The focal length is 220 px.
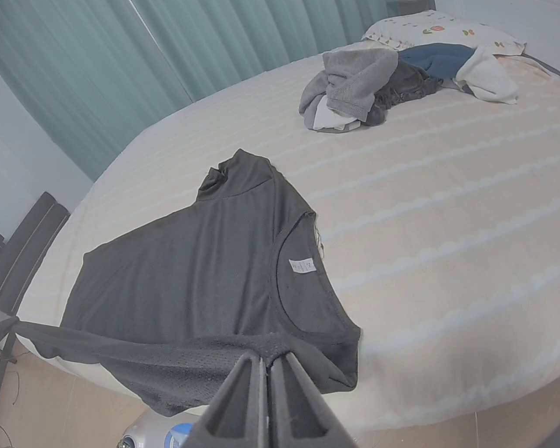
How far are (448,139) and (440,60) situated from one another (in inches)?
9.81

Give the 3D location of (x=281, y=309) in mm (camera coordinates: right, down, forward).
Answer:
(3, 99, 249)

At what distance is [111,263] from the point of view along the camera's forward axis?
1.404ft

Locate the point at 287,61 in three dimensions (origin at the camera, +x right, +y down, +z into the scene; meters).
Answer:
(0.070, -1.130, 1.388)

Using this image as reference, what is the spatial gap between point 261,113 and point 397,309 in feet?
2.181

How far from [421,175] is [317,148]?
0.205m

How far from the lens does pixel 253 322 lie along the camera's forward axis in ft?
0.819

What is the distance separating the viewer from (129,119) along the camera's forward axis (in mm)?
1633

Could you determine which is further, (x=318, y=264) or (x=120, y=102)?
(x=120, y=102)

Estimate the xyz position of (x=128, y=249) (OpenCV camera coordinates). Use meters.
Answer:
(-0.338, 0.054, 0.438)

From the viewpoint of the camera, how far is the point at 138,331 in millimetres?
292

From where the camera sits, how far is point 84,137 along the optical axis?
168.4cm

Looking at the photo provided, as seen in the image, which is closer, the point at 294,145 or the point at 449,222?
the point at 449,222

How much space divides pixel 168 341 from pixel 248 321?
0.127 meters

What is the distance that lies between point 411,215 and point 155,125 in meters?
1.547

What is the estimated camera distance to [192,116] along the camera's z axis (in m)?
1.005

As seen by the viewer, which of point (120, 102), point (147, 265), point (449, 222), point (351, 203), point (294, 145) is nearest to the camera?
point (449, 222)

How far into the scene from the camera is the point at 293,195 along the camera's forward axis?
0.360 meters

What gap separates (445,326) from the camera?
0.179m

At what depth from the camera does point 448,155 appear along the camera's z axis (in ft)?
1.037

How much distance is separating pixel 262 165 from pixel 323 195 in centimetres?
14.9

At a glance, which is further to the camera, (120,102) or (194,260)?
(120,102)

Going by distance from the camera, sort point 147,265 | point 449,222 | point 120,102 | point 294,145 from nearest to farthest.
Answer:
point 449,222 → point 147,265 → point 294,145 → point 120,102
